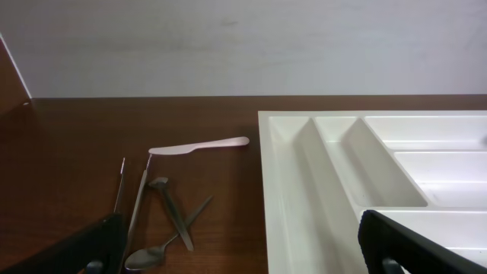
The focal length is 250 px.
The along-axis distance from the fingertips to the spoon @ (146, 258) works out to 0.106 metres.
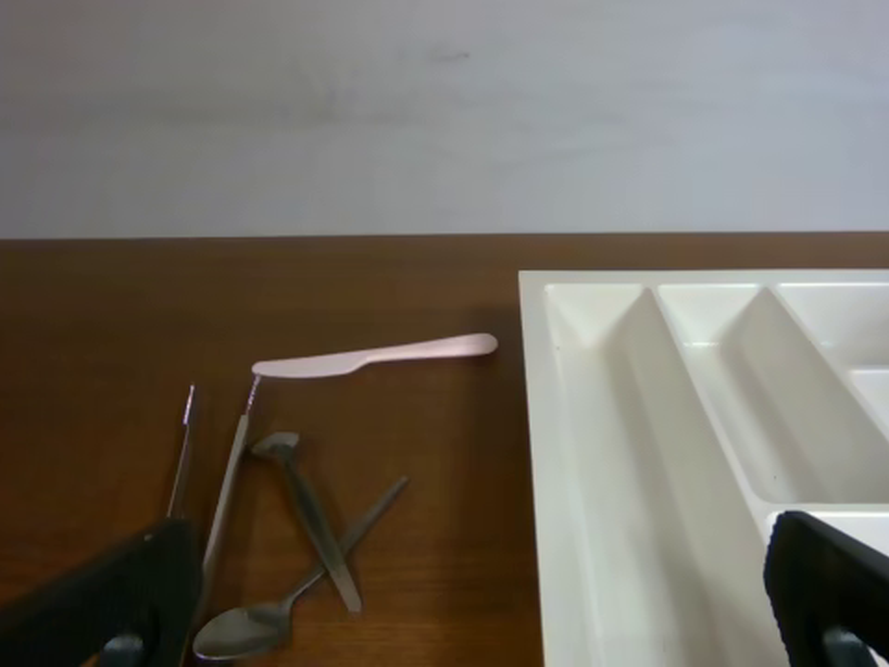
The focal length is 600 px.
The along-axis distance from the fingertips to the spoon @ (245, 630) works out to 0.105 metres.
